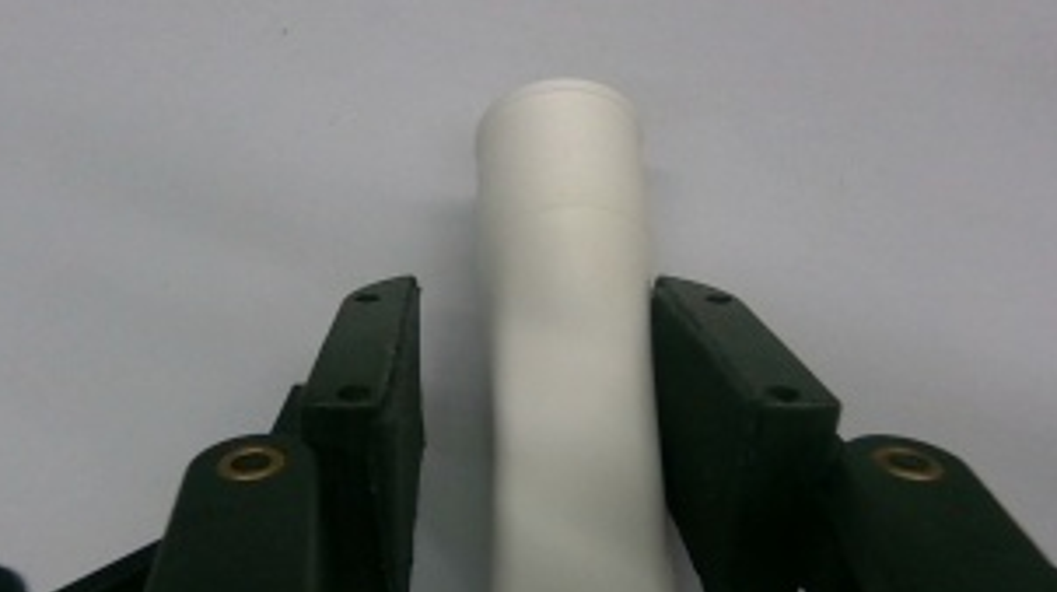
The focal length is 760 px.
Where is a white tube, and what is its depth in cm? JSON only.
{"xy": [575, 488], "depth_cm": 8.0}
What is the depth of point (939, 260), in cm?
12.1
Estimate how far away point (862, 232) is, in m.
0.123
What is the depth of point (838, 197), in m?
0.126
